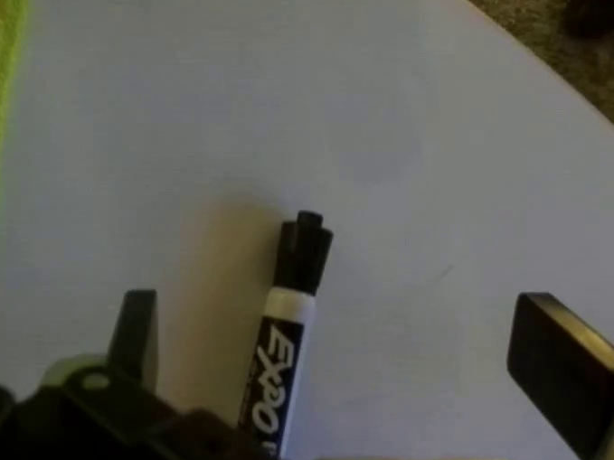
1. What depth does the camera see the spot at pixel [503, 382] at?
27.9 cm
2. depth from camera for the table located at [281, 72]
24.4 cm
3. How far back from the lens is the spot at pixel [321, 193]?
24.9 cm
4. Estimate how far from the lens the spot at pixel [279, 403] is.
22.2 cm
